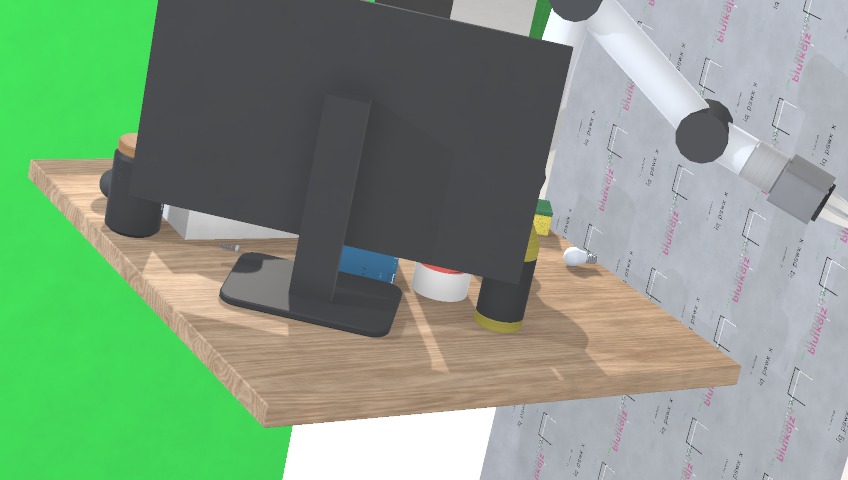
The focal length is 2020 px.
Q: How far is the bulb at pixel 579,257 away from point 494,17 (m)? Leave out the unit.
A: 4.83
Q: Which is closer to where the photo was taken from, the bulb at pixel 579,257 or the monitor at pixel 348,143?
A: monitor
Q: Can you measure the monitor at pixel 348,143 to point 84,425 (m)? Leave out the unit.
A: 1.20
